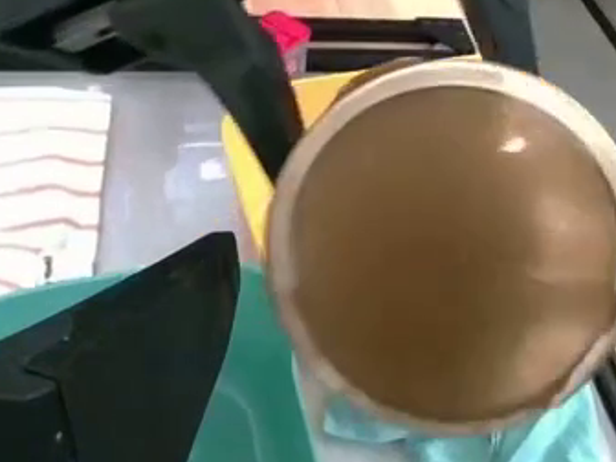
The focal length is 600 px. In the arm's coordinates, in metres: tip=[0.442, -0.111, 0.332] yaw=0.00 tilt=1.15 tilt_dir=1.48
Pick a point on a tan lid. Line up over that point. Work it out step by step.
Tan lid: at (453, 253)
Spot straight below the gripper: (448, 253)
Error right in the image ≈ -0.002 m
Error up in the image ≈ -0.007 m
Image right, in the arm's axes = (cos(yaw), sin(yaw)) = (cos(0.00), sin(0.00)) = (1.000, 0.000)
Image up, in the arm's axes = (-sin(yaw), cos(yaw)) = (0.000, 1.000)
Move = error right * image right + error up * image up = -0.002 * (1.000, 0.000) + (-0.007) * (0.000, 1.000) = (-0.002, -0.007) m
Goal = tip + move = (0.442, -0.111) + (-0.002, -0.007) = (0.440, -0.118) m
Length of the move = sqrt((-0.002)^2 + (-0.007)^2) = 0.007 m
Already lined up (within 0.02 m)? 0.007 < 0.02, so yes
